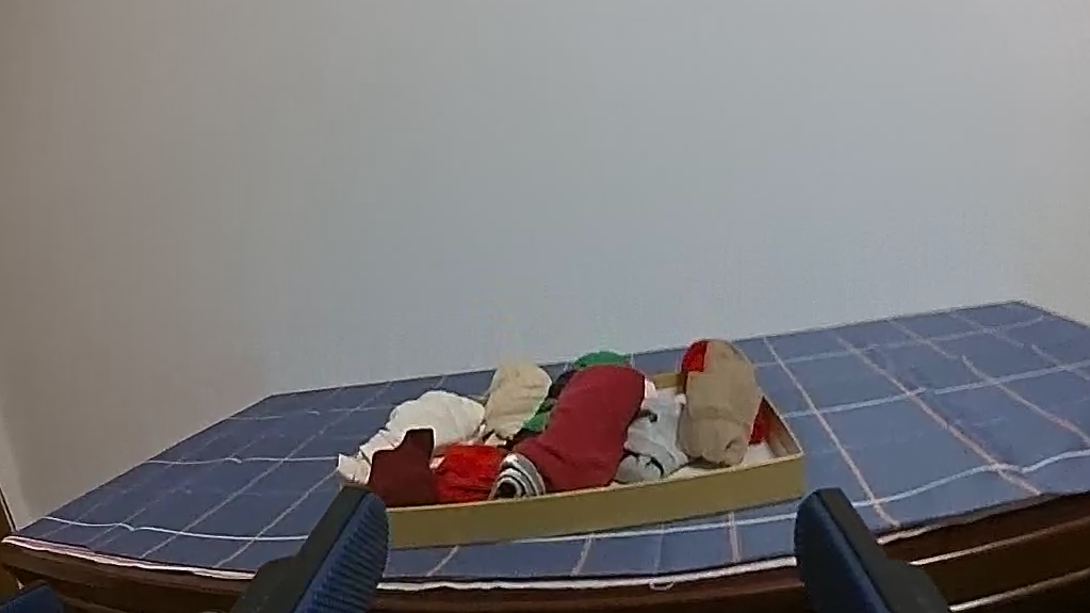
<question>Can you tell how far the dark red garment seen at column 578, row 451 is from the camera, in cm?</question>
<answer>It's roughly 43.2 cm from the lens.</answer>
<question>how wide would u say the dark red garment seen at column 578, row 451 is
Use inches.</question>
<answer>Probably around 2.3 in.</answer>
